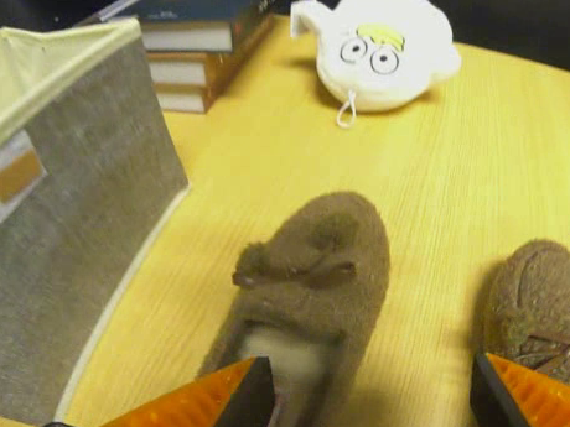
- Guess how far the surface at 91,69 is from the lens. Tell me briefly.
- It's about 20.0 centimeters away.
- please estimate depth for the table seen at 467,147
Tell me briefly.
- I'd estimate 37.7 centimeters.
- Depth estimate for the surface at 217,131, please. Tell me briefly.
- Its depth is about 42.6 centimeters.
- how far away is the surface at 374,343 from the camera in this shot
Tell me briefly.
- I'd estimate 25.4 centimeters.
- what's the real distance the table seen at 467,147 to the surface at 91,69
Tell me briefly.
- Somewhere around 34.7 centimeters.
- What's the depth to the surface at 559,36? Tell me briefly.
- 56.5 centimeters or so.
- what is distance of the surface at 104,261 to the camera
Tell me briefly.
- About 27.6 centimeters from the camera.
